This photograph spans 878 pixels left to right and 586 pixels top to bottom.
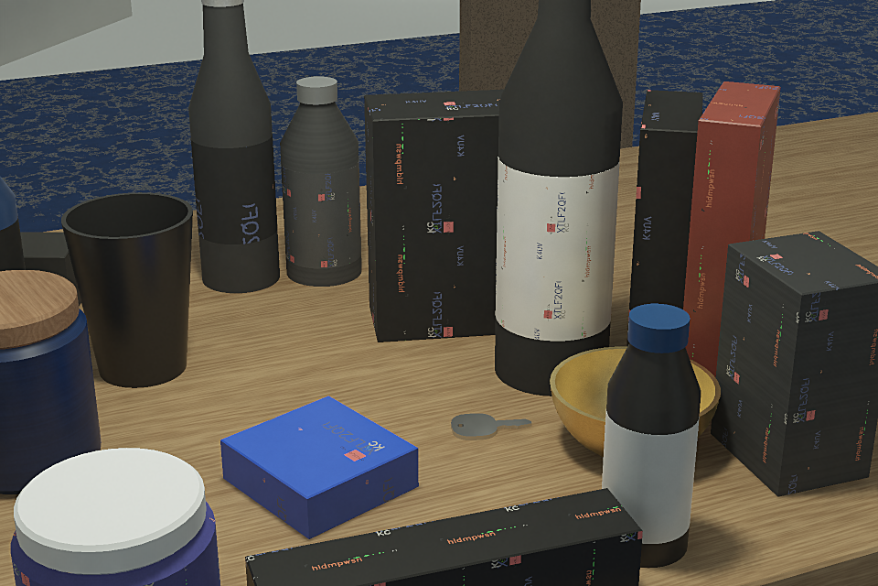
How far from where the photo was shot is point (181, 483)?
1.971 feet

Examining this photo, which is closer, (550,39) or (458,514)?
(458,514)

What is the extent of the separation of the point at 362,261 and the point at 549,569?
46.9 centimetres

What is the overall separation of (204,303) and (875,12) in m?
5.592

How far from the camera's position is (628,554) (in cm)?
66.8

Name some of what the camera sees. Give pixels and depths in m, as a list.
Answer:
- key (482,426): 0.836 m
- cup (133,283): 0.849 m

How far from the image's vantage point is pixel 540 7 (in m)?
0.806

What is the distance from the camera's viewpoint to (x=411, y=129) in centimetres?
88.7

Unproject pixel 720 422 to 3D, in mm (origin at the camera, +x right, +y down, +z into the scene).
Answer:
(170, 78, 818)

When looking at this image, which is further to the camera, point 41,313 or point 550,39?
point 550,39

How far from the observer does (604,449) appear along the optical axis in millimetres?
703

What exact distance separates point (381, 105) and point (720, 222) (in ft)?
0.797

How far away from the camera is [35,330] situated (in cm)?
73.6

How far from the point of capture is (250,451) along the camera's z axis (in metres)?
0.762

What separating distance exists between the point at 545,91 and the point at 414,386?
21.6 centimetres

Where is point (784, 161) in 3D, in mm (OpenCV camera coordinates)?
(333, -127, 1305)

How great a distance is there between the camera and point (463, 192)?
0.911m

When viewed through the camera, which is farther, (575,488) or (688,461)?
(575,488)
